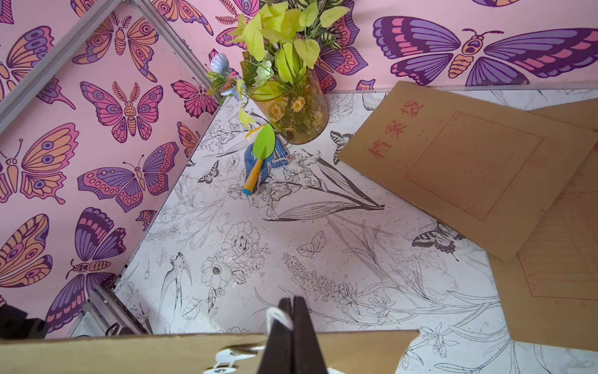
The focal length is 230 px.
<question>Is the surface at <147, 200> less than 170 centimeters out from the lens? Reply YES or NO.</question>
<answer>YES</answer>
<question>Range to the surface at <132, 80>?</question>
<answer>~67.4 centimeters</answer>
<question>Please tell me the depth of the surface at <490, 320> as seen from the camera.</question>
<answer>~33.2 centimeters</answer>
